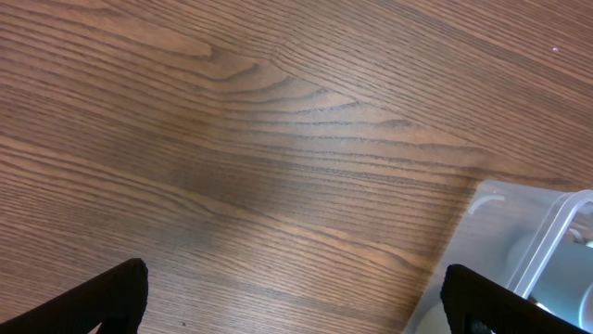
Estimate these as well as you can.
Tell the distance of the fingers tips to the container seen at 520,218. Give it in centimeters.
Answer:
That's about 31.2 cm.
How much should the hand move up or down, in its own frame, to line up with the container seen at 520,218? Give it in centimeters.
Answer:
It's 10.9 cm down in the gripper's frame.
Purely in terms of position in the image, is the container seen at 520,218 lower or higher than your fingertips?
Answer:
The container seen at 520,218 is higher in the image.
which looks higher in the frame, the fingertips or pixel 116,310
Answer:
In the frame, the fingertips appear higher than pixel 116,310.
